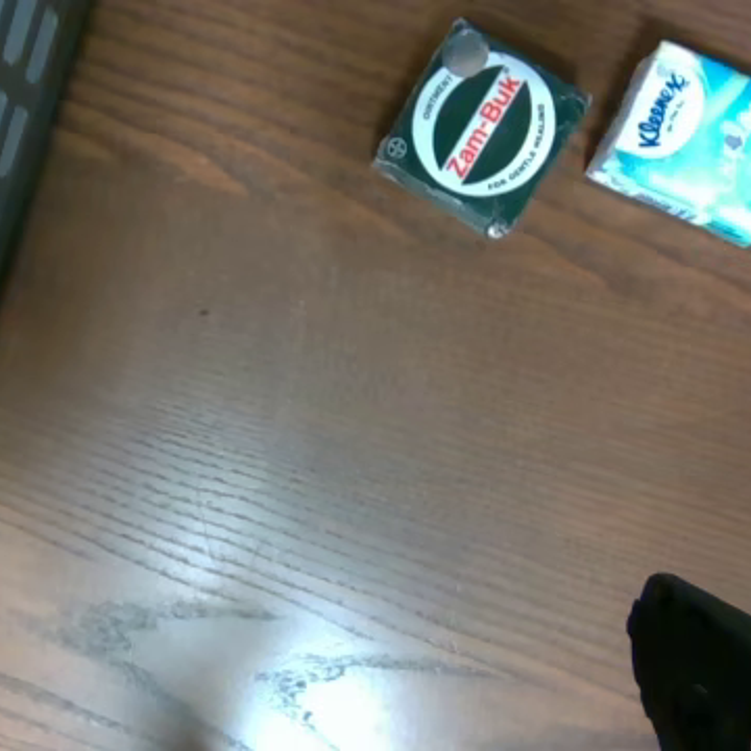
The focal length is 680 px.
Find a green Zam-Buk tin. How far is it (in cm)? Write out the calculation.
Location: (491, 113)
Edge pixels: (437, 201), (523, 61)
Apparent size = sqrt((523 - 437)**2 + (201 - 61)**2) = 164 px
Physical size ~ 6.2 cm
Distance from the camera = focal length * physical size / apparent size = 680 * 6.2 / 164 = 25.7 cm
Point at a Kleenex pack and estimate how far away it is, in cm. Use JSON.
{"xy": [714, 144], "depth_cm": 25.8}
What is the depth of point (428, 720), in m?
0.317
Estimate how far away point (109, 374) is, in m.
0.310
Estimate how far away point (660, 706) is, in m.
0.087
